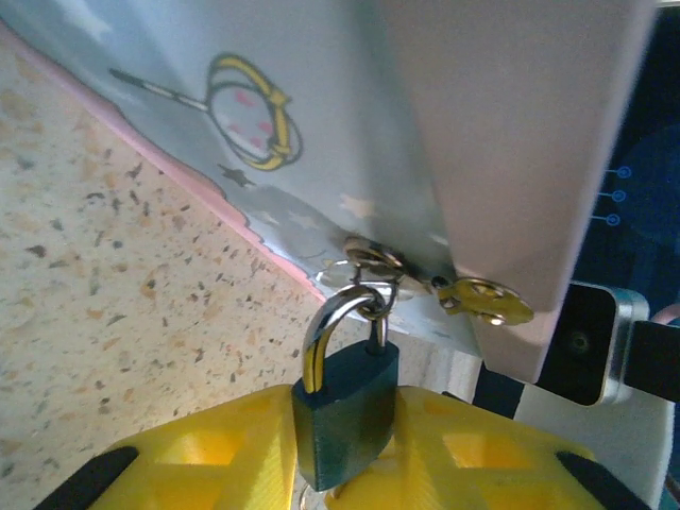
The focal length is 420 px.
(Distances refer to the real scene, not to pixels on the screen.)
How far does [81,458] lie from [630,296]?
0.544ft

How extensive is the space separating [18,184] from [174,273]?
0.035m

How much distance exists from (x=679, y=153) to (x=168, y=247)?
2.439 ft

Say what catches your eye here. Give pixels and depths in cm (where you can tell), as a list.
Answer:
- padlock (345, 409): 8.2 cm
- pale blue cartoon tin (319, 128)
- thin ring (395, 295)
- small gold-looking key (489, 301)
- silvery shackle (322, 332): 7.9 cm

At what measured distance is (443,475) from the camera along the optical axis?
0.057m

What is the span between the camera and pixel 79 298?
7.4cm

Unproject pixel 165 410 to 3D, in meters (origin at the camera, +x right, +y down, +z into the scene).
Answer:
(-0.041, 0.037, 0.097)

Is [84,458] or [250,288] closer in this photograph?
[84,458]

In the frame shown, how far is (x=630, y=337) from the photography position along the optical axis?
14.2 centimetres

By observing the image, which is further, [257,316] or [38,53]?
[257,316]

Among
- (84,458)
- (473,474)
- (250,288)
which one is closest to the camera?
(473,474)

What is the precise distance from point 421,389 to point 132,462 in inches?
2.14

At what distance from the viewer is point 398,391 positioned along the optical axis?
8.7cm

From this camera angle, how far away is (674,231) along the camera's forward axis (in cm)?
58.6

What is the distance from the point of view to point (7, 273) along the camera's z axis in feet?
0.207

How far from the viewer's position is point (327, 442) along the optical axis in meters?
0.082

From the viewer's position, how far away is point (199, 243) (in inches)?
3.76

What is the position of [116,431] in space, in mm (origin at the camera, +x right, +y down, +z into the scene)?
(-47, 37, 86)
